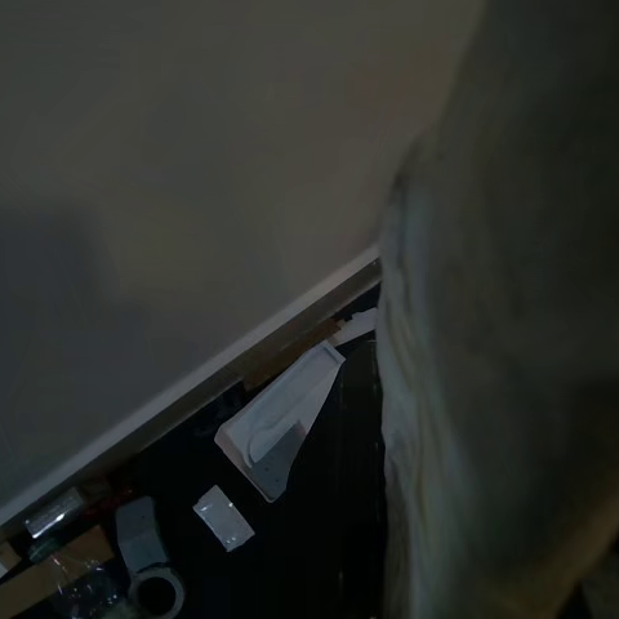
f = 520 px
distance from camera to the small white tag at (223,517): 595 mm
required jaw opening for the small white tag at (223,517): 37 mm
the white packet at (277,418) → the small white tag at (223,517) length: 127 mm
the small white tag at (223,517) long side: 71 mm
